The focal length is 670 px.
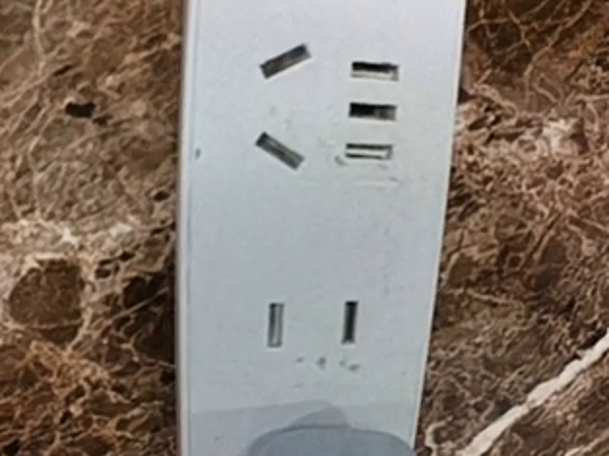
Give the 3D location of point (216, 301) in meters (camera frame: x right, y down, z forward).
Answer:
(-0.013, 0.011, 0.097)

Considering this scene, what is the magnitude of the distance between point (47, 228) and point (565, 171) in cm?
11.2

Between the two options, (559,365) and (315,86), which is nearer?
(315,86)

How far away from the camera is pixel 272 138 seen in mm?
92

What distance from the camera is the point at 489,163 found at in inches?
5.48

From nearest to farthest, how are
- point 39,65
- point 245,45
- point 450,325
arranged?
point 245,45 < point 39,65 < point 450,325

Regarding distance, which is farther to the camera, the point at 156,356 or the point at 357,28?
the point at 156,356

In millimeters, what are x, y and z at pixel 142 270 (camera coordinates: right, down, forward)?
(-31, 8, 126)

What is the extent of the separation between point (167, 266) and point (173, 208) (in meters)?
0.012

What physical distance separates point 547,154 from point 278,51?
7.8cm

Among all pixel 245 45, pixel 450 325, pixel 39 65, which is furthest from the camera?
pixel 450 325

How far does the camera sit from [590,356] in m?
0.161

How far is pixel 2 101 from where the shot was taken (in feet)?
0.367

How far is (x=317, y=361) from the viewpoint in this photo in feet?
0.332

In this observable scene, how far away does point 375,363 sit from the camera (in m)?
0.102

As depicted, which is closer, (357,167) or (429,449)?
(357,167)

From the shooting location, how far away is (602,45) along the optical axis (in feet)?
0.456

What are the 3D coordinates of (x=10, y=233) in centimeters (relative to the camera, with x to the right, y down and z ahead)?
(-5.6, 0.0, 11.8)

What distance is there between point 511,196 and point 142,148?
7.9 cm

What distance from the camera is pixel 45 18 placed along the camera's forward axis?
11.0 cm

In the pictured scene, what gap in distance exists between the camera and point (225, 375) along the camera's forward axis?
0.100m

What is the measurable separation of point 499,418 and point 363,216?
0.089 metres

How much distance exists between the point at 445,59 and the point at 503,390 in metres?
0.094
